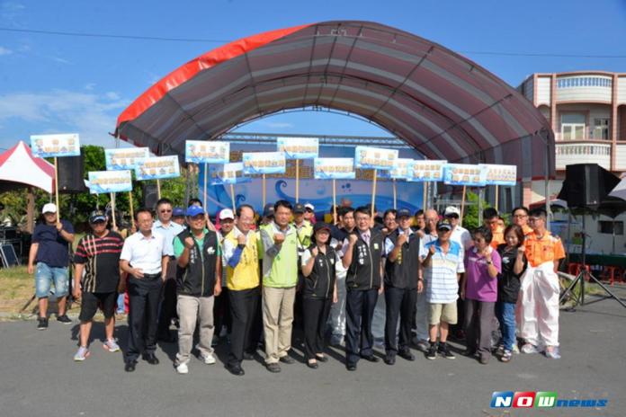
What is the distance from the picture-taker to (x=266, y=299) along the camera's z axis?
183 inches

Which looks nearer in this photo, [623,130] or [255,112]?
[255,112]

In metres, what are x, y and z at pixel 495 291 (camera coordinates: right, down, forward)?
(1.98, 0.90, 5.09)

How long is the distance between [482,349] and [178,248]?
336 centimetres

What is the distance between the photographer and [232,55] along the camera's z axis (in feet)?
24.8

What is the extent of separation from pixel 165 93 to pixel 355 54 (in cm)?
425

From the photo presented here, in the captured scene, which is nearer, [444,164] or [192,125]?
[444,164]

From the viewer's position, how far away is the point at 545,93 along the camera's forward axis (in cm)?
2405

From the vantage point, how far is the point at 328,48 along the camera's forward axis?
31.0ft

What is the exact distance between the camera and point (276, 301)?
15.2ft

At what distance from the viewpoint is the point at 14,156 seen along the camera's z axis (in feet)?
34.2

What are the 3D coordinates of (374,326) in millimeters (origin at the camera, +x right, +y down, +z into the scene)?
(739, 1419, 5621)

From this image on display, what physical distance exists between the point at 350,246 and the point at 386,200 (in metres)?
10.7

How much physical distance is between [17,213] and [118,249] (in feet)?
69.4

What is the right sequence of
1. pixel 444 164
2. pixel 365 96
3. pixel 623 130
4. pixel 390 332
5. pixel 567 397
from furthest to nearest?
pixel 623 130
pixel 365 96
pixel 444 164
pixel 390 332
pixel 567 397

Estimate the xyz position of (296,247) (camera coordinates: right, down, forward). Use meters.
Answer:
(-0.17, 0.40, 4.76)

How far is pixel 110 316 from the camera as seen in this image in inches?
202

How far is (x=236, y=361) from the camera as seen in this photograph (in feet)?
14.9

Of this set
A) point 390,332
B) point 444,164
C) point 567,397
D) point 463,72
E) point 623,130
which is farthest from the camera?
point 623,130

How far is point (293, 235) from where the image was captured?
187 inches

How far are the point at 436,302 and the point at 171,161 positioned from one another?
14.2 ft

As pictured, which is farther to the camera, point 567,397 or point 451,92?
point 451,92

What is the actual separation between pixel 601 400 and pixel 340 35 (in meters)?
6.63
